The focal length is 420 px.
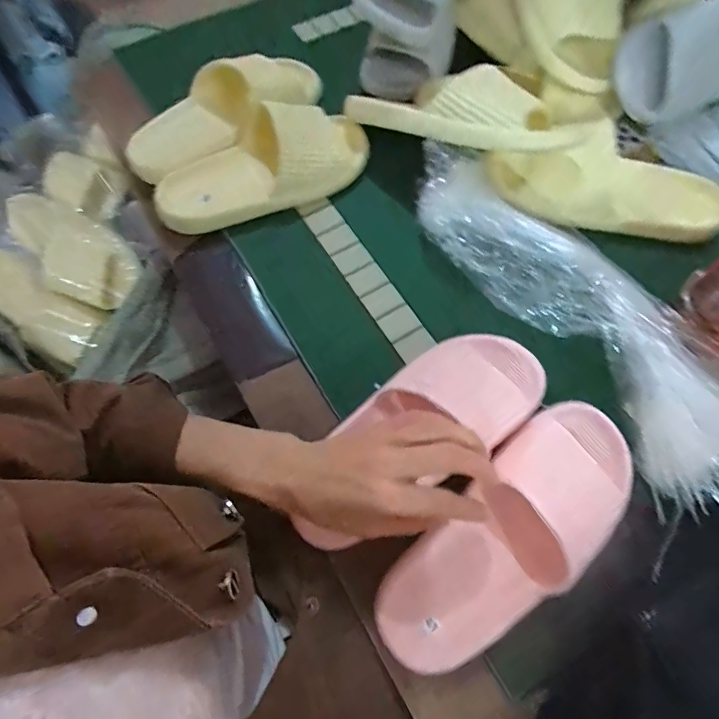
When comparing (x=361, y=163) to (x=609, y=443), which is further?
(x=361, y=163)

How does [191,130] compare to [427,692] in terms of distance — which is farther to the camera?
[191,130]

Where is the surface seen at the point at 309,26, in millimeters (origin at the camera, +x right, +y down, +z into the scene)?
(-74, -495, 626)

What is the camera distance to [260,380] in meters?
0.421

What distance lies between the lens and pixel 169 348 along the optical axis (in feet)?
1.824

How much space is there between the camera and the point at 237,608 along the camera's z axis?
0.846 ft

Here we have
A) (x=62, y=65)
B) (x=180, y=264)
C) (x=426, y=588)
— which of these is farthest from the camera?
(x=62, y=65)

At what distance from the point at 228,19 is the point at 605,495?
2.420ft

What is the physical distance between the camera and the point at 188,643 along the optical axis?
235mm

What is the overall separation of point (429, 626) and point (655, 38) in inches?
24.96

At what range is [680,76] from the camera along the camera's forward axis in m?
0.491

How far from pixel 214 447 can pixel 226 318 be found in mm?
262

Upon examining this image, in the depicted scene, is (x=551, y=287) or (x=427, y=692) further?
(x=551, y=287)

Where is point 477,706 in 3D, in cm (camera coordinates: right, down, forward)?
(9.1, 26.9, 32.7)

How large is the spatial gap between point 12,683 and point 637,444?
45.1 cm

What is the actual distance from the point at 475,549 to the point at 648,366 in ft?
0.779

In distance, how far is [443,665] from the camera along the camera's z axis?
30.8cm

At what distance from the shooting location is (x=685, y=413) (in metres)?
0.366

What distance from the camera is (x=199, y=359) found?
1.855ft

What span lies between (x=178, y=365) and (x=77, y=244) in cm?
22.2

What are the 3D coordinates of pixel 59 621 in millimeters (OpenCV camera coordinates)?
(-124, 109, 174)

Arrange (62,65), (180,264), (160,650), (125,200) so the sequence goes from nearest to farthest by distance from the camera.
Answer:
(160,650) → (180,264) → (125,200) → (62,65)

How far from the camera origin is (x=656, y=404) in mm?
385
